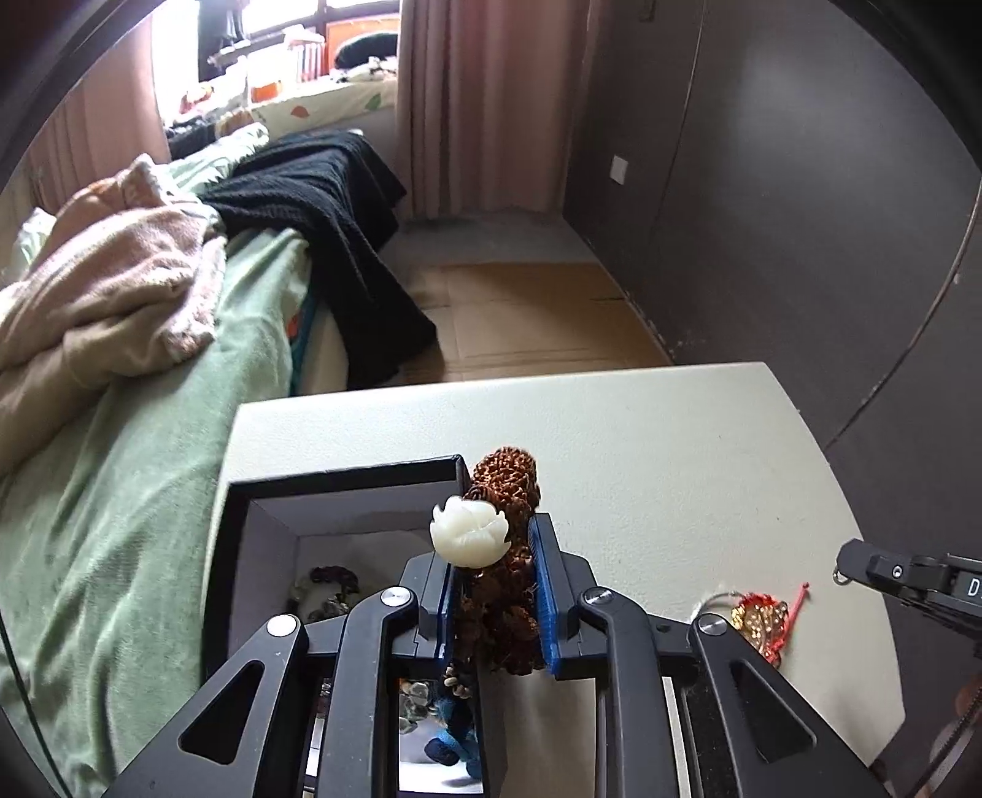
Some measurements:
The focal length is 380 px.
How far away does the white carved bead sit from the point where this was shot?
8.7 cm
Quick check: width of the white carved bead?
1.9 cm
